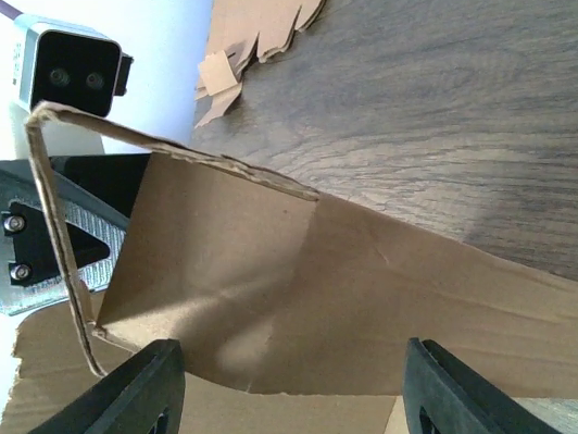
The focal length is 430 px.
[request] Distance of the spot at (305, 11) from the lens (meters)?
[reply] 0.459 m
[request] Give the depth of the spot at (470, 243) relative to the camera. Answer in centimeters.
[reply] 25.8 cm
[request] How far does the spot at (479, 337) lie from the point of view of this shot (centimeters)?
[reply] 13.9 cm
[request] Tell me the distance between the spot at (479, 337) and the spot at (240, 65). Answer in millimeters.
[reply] 513 mm
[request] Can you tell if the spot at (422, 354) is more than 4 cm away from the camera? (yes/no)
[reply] Yes
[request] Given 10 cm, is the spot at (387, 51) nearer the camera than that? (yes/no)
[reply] No
